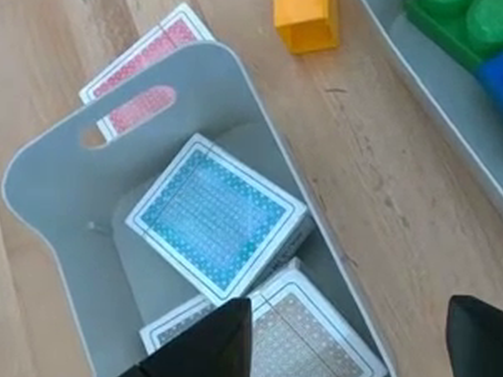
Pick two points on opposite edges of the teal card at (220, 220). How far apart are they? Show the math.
Physical size: about 6.5 cm
Edge pixels: (178, 272), (259, 175)
Size in pixels = sqrt((259 - 178)^2 + (272 - 175)^2) = 126 px
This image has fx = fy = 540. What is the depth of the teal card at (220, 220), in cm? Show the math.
Depth = focal length * physical size / size in pixels = 540 * 6.5 / 126 = 27.9 cm
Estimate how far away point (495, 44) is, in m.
0.256
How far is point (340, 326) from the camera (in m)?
0.237
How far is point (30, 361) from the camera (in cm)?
33.7
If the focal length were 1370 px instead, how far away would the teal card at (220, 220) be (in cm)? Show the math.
Depth = focal length * physical size / size in pixels = 1370 * 6.5 / 126 = 70.7 cm
